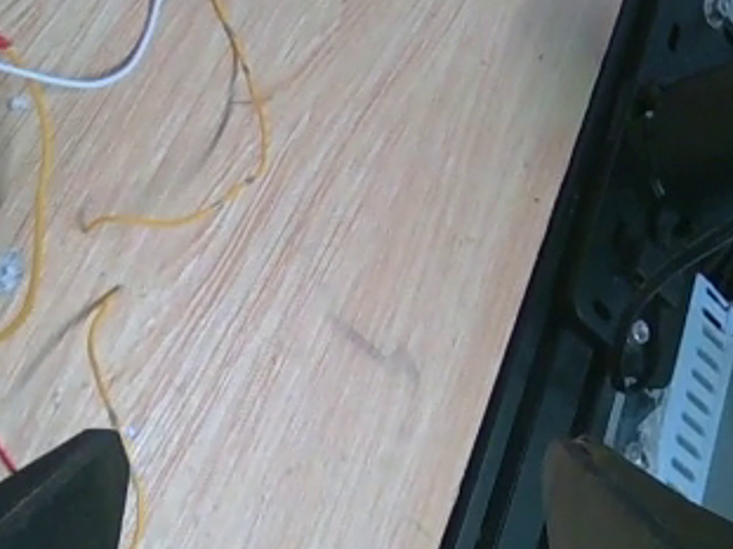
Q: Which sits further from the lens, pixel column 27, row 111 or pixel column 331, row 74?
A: Pixel column 331, row 74
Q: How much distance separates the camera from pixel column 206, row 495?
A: Roughly 25.5 centimetres
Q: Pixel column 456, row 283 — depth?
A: Roughly 33.2 centimetres
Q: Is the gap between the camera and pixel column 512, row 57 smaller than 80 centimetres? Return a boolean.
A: True
